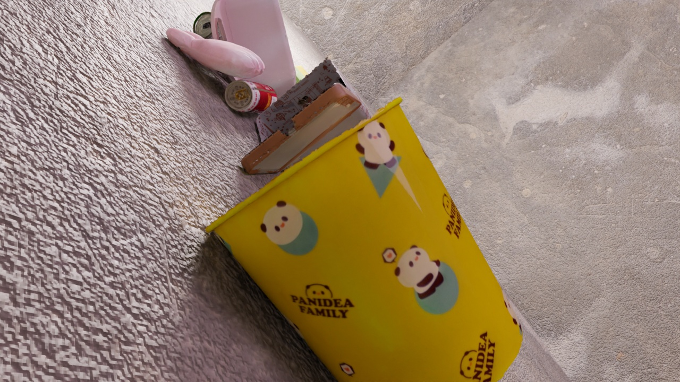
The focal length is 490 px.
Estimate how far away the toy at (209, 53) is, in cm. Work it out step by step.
Opposite edges: (166, 35), (265, 67)
Physical span ≈ 17.3 cm
Span in the image = sqrt((265 - 166)^2 + (67 - 35)^2) = 104 px
Depth = focal length * physical span / span in the image = 490 * 17.3 / 104 = 81.5 cm
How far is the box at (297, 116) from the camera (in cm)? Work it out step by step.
Opposite edges: (244, 169), (352, 87)
Physical span ≈ 21.6 cm
Span in the image = sqrt((352 - 244)^2 + (169 - 87)^2) = 136 px
Depth = focal length * physical span / span in the image = 490 * 21.6 / 136 = 77.8 cm
